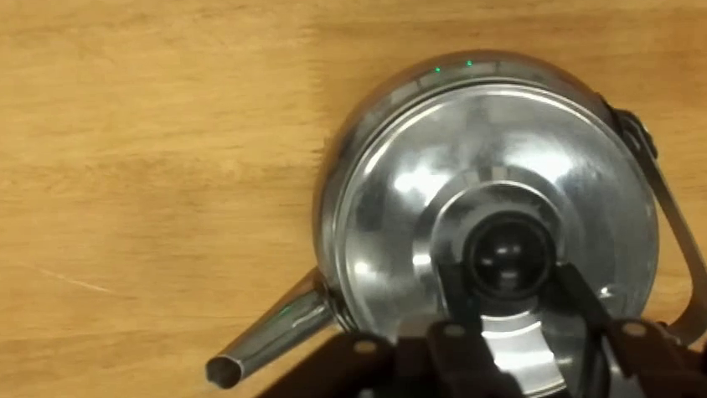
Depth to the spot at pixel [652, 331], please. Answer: Approximately 4.8 inches.
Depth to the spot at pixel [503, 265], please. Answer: Approximately 6.3 inches.
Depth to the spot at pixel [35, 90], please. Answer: Approximately 10.3 inches.
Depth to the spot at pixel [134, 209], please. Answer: Approximately 10.5 inches.
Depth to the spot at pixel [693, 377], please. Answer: Approximately 3.8 inches.
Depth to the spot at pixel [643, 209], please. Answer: Approximately 6.7 inches.
